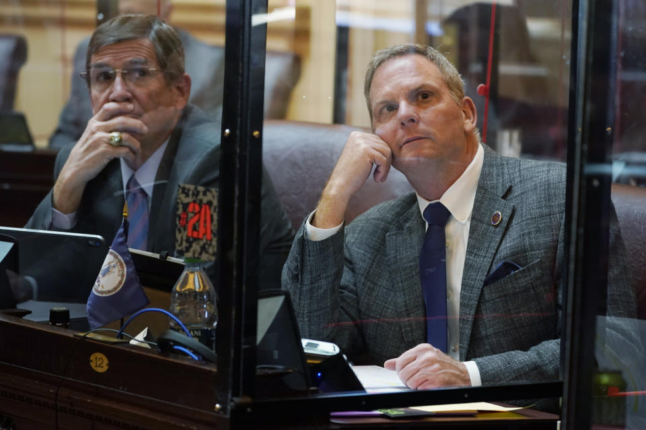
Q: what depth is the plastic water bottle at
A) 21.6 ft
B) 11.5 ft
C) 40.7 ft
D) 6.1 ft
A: D) 6.1 ft
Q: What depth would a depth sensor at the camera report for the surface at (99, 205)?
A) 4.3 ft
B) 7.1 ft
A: B) 7.1 ft
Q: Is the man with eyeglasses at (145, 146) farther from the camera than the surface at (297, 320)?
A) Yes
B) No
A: A) Yes
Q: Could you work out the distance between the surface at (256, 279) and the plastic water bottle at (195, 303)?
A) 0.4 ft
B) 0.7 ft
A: B) 0.7 ft
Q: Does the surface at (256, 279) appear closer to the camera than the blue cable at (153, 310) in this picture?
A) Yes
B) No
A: A) Yes
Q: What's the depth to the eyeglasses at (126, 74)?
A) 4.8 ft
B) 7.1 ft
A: B) 7.1 ft
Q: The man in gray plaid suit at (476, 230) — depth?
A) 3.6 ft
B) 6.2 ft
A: B) 6.2 ft
